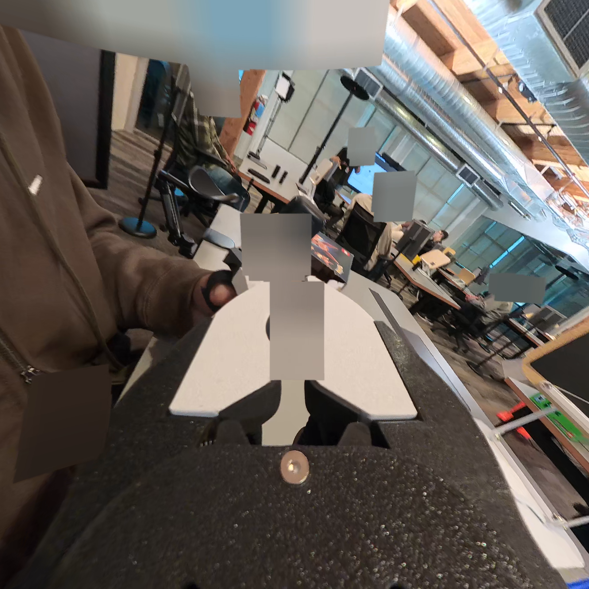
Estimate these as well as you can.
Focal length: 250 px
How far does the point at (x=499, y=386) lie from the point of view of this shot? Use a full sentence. In this image, the depth of the point at (x=499, y=386) is roughly 361.8cm.
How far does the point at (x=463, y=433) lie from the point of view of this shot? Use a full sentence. In this image, the depth of the point at (x=463, y=433) is roughly 6.1cm.
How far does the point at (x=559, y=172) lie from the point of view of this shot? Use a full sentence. In this image, the depth of the point at (x=559, y=172) is roughly 464.1cm.
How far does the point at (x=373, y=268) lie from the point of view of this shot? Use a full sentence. In this image, the depth of the point at (x=373, y=268) is roughly 250.9cm.
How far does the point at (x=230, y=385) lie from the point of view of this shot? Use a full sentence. In this image, the depth of the point at (x=230, y=385) is roughly 7.0cm.
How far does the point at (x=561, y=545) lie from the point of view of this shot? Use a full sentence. In this image, the depth of the point at (x=561, y=545) is roughly 38.9cm.
